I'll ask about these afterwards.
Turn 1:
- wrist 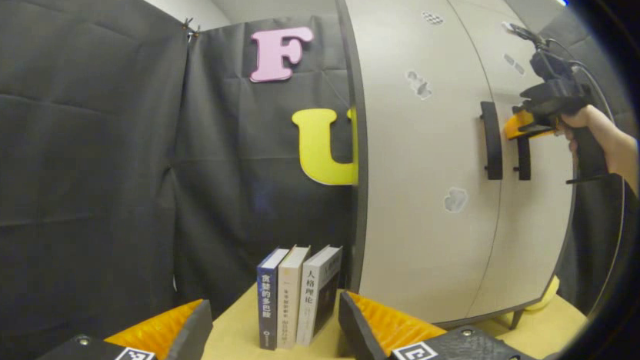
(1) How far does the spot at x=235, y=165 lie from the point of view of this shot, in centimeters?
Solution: about 91.8 centimeters
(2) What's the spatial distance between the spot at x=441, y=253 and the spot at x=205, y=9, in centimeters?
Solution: about 242.0 centimeters
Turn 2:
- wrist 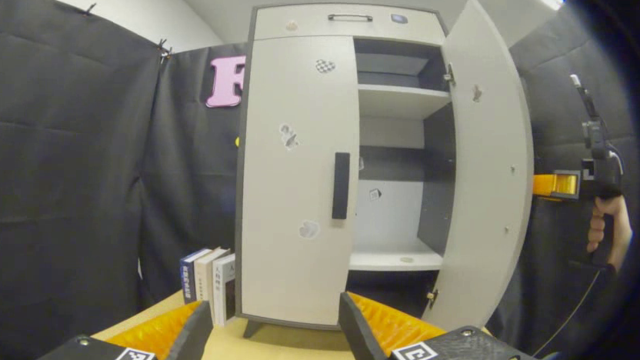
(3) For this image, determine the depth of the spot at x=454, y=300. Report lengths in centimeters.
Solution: about 41.8 centimeters
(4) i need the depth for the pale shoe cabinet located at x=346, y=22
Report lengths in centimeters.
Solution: about 51.8 centimeters
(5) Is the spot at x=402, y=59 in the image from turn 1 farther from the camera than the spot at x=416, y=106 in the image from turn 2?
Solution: no
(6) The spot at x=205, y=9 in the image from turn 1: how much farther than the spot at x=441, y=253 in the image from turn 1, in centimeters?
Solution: about 108.9 centimeters
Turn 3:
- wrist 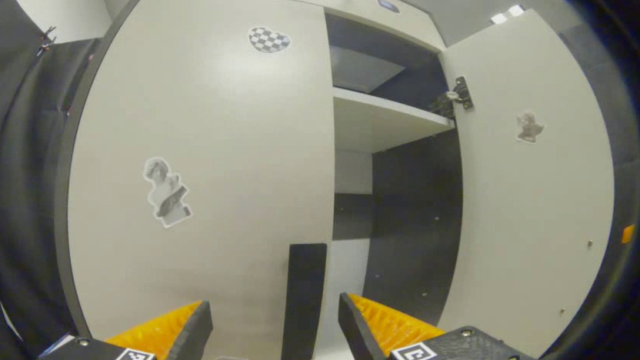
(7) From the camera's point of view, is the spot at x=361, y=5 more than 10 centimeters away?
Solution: yes
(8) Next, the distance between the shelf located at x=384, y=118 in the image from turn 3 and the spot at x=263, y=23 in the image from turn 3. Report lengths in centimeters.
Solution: about 22.6 centimeters
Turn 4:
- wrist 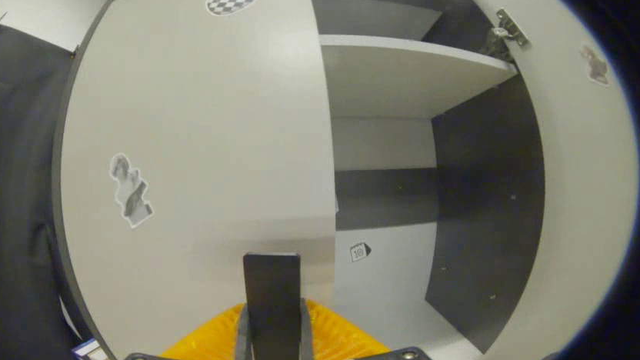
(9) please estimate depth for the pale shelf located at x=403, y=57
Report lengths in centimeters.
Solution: about 21.3 centimeters
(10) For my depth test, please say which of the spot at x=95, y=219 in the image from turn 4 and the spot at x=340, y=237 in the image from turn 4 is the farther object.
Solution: the spot at x=340, y=237 in the image from turn 4
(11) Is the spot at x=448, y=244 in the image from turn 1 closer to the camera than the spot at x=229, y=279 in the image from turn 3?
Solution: no
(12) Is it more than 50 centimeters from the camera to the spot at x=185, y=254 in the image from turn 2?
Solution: yes
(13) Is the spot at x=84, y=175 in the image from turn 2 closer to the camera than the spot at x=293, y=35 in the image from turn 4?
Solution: no
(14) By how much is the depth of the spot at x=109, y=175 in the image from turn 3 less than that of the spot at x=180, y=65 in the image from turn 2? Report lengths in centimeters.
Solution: 88.4 centimeters
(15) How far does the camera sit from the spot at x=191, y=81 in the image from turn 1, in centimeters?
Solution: about 89.9 centimeters
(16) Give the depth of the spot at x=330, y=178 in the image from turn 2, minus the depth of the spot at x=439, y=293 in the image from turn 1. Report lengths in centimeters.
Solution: 13.7 centimeters
